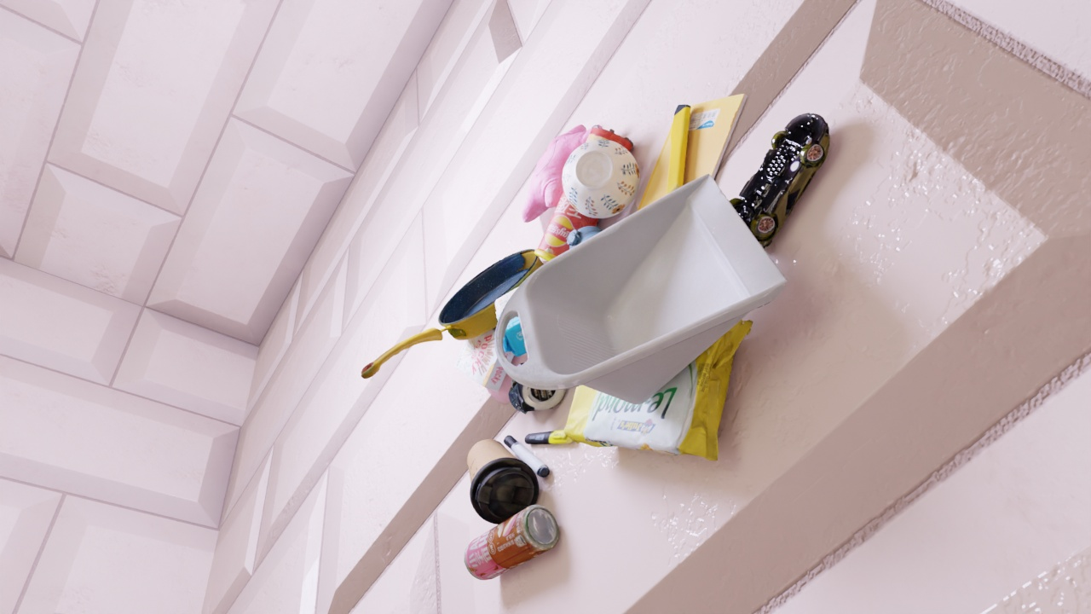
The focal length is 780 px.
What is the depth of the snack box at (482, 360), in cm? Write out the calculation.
Edge pixels: (479, 336), (495, 390)
Actual span across the line of sight ≈ 9.0 cm
Apparent span = √((495 - 479)² + (390 - 336)²) = 56 px
Depth = focal length × actual span / apparent span = 780 × 9.0 / 56 = 125.4 cm
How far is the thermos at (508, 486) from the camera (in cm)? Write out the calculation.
Edge pixels: (495, 440), (495, 524)
Actual span across the line of sight ≈ 11.6 cm
Apparent span = 524 - 440 = 84 px
Depth = focal length × actual span / apparent span = 780 × 11.6 / 84 = 107.7 cm
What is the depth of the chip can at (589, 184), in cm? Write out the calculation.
Edge pixels: (596, 126), (560, 254)
Actual span across the line of sight ≈ 20.3 cm
Apparent span = √((596 - 560)² + (254 - 126)²) = 133 px
Depth = focal length × actual span / apparent span = 780 × 20.3 / 133 = 119.1 cm
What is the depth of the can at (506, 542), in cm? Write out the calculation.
Edge pixels: (465, 565), (556, 519)
Actual span across the line of sight ≈ 13.1 cm
Apparent span = √((556 - 465)² + (565 - 519)²) = 102 px
Depth = focal length × actual span / apparent span = 780 × 13.1 / 102 = 100.2 cm
